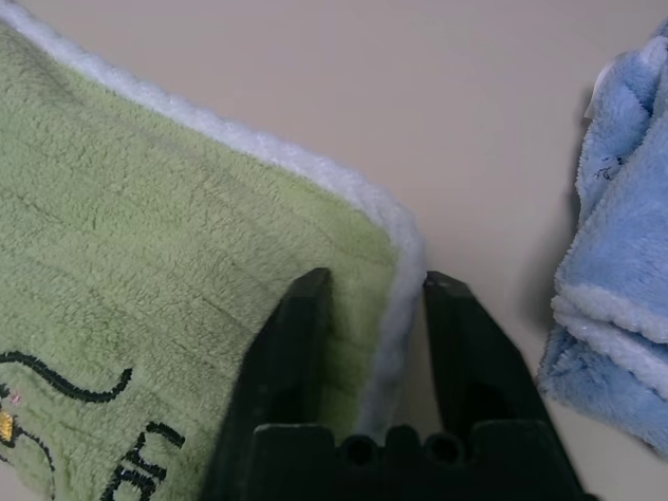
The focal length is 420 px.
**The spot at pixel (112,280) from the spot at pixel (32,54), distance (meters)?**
0.090

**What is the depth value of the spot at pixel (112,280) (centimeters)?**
12.1

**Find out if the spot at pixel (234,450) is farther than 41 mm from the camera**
Yes

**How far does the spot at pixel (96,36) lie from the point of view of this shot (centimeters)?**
15.3

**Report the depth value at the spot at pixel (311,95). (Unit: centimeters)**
16.6

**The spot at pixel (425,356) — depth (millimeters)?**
136

